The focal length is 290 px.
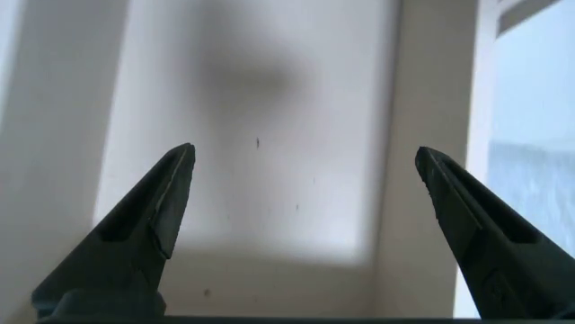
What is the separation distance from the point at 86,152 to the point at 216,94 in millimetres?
147

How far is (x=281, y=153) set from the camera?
354mm

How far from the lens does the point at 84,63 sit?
27.0 cm

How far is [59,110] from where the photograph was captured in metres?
0.25

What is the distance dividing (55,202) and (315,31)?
0.33 m

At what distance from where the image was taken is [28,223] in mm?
227

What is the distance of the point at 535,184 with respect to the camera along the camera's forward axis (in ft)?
2.58

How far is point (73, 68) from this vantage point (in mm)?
256

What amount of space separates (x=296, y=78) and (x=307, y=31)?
0.212 ft

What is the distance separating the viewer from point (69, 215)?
0.914ft

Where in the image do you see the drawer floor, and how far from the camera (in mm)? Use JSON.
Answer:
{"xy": [269, 135], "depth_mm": 353}

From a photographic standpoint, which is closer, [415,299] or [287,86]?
[415,299]

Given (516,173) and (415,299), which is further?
(516,173)

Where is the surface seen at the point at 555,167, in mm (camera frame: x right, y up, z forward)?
(730, -19, 793)

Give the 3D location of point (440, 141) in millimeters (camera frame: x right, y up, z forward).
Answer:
(133, 17, 252)

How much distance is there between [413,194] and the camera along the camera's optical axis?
0.932 feet

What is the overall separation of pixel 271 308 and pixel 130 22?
14.50 inches
